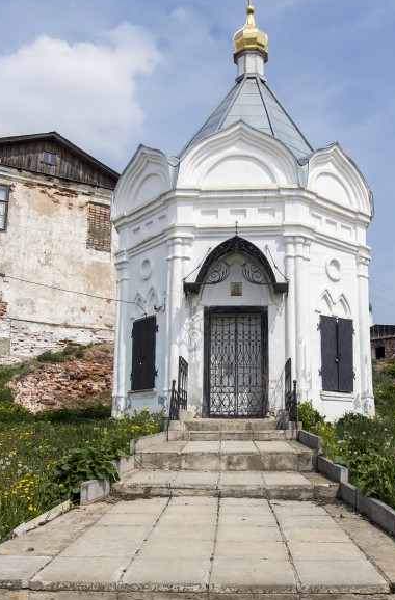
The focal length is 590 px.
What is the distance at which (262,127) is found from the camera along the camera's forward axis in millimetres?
13413

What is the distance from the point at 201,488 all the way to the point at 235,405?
16.6 ft

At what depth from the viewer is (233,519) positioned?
5.06m

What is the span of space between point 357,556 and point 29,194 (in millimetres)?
21407

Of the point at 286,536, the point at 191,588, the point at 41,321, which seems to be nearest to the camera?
the point at 191,588

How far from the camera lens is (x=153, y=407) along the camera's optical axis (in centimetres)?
1159

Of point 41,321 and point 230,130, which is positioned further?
point 41,321

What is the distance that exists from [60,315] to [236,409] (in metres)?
13.0

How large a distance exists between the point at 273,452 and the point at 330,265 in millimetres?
5946

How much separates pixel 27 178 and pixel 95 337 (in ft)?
21.9

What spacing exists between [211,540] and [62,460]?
234 centimetres

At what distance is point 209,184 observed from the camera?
40.1 ft

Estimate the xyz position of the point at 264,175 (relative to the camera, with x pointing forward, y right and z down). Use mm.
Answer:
(12198, 1381, -2541)

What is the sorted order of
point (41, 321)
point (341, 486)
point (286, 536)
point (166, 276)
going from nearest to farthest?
point (286, 536) → point (341, 486) → point (166, 276) → point (41, 321)

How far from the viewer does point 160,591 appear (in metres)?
3.37

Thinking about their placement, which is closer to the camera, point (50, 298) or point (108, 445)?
point (108, 445)

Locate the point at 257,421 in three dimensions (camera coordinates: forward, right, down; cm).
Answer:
(1028, 106, 217)

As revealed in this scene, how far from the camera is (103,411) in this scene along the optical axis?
49.9 ft

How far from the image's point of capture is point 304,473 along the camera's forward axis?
6954 millimetres

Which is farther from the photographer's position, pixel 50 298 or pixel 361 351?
pixel 50 298

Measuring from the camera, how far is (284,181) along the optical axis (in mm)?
12071

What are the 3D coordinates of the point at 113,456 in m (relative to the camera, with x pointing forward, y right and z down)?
(6.62, -0.95, 1.78)

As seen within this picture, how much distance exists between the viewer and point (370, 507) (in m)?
5.12
